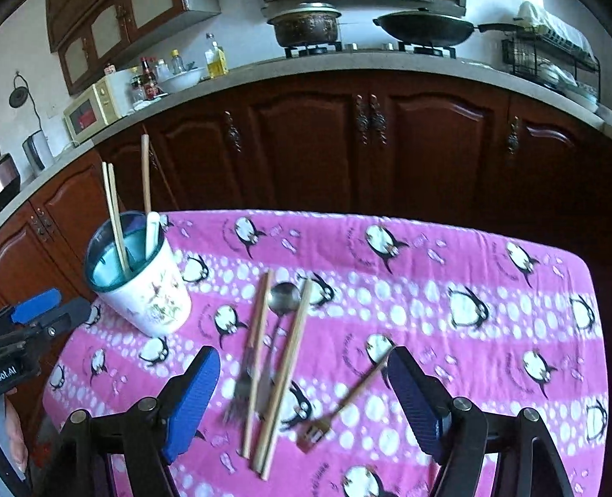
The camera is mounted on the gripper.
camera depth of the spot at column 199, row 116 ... 734 millimetres.
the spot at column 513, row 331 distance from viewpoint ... 220 millimetres.
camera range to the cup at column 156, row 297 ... 263 millimetres.
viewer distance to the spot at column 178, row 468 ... 166 millimetres.
